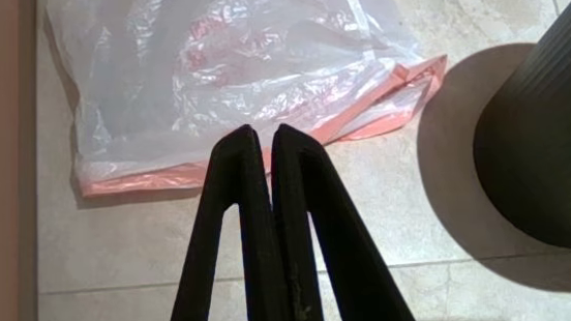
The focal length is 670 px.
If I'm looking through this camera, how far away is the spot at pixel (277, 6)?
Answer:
76.7 centimeters from the camera.
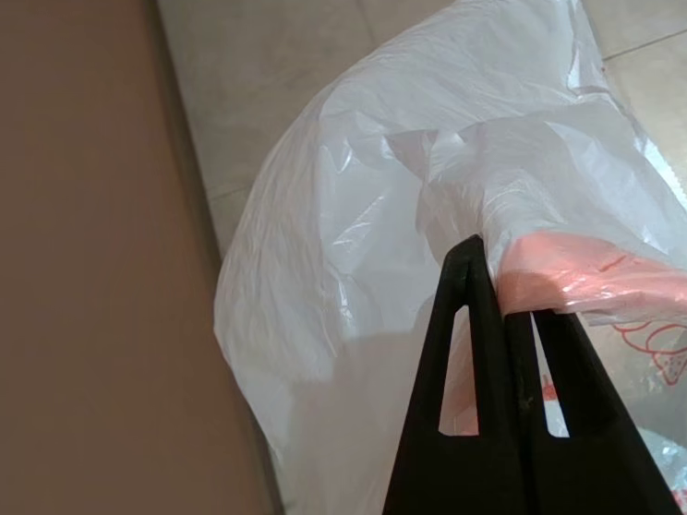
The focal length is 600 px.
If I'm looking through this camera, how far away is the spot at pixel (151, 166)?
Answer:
78.7 centimeters from the camera.
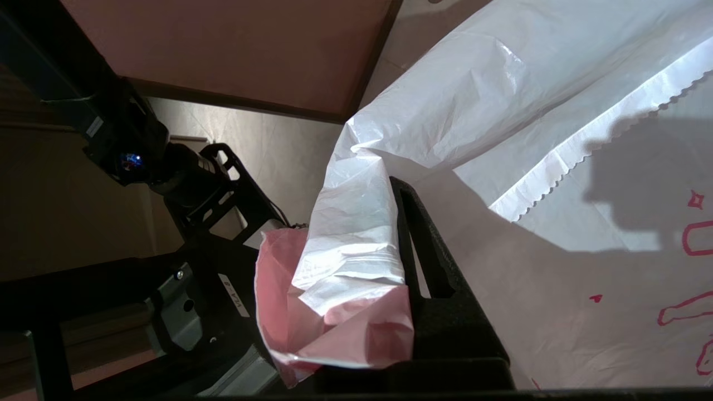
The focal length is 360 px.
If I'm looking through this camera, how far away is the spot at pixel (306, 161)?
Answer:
111.3 centimeters from the camera.
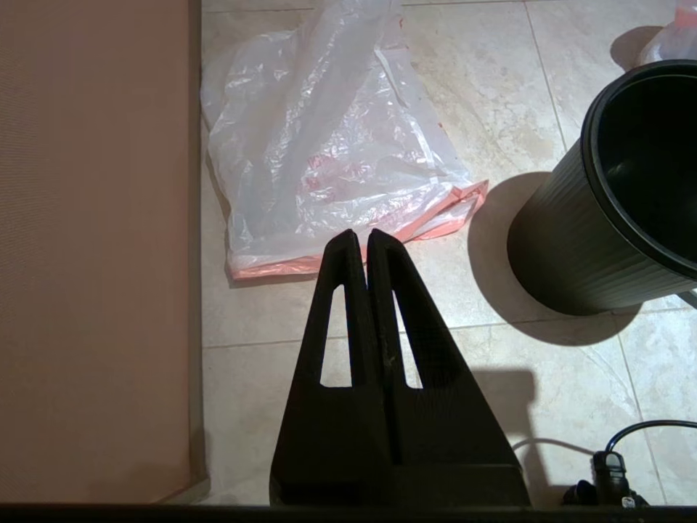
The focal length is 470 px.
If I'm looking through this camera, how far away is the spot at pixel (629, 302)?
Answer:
62.2 centimeters from the camera.
